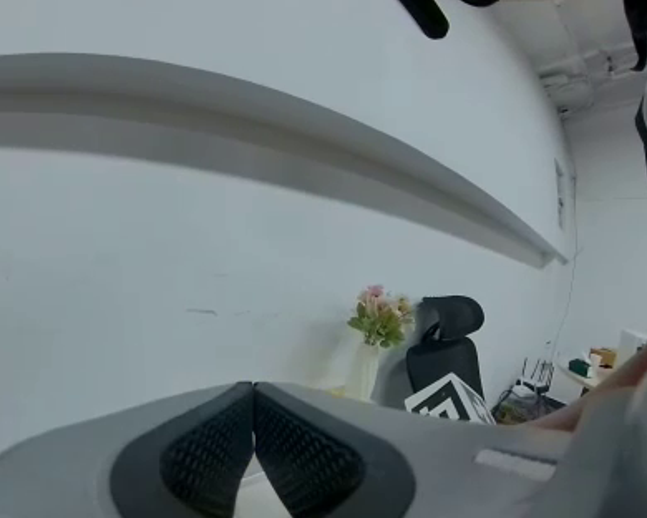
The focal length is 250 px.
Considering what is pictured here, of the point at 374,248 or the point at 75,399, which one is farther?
the point at 374,248

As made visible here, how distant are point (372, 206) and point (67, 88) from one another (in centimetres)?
93.6

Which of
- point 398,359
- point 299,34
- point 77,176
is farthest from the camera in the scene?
point 398,359

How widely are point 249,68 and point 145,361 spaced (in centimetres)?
71.7

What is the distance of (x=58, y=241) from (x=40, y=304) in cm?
16.2

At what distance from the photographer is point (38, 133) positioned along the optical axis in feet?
0.98

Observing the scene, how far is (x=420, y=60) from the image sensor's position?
748 millimetres

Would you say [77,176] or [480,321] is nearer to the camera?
[77,176]

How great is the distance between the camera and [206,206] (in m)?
0.55

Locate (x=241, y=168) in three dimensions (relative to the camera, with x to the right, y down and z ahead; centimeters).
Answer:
(-20.2, -23.5, 59.4)

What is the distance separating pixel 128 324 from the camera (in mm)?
454

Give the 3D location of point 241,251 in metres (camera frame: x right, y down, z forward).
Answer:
(-0.204, -0.019, 0.604)

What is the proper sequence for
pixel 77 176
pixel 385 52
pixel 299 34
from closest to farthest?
pixel 77 176, pixel 299 34, pixel 385 52

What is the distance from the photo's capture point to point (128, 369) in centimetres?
45.3

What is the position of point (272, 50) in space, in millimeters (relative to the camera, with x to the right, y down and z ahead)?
(-84, -465, 456)

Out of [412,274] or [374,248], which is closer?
[374,248]

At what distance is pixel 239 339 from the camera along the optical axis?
2.007ft

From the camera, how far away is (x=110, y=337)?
429 mm

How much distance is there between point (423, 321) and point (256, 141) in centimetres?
92.1

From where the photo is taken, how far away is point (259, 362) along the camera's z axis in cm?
64.7

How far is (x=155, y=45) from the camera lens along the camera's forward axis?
319 mm

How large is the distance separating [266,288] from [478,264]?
1174 mm

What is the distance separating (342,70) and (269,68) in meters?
0.21
